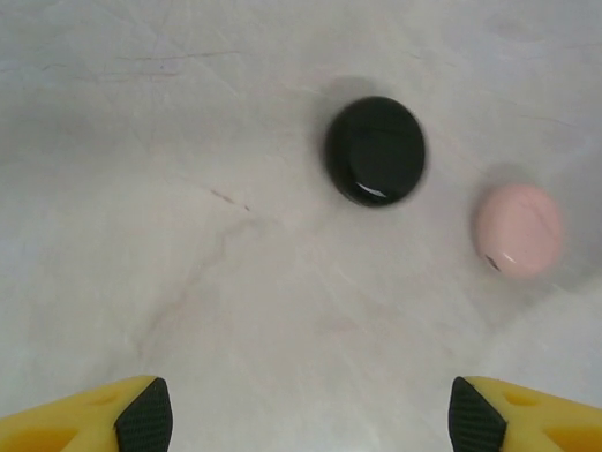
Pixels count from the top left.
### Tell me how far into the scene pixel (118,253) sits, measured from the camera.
169 millimeters

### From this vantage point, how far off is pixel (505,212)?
221 millimeters

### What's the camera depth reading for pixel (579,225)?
270 millimeters

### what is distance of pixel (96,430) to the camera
67 millimeters

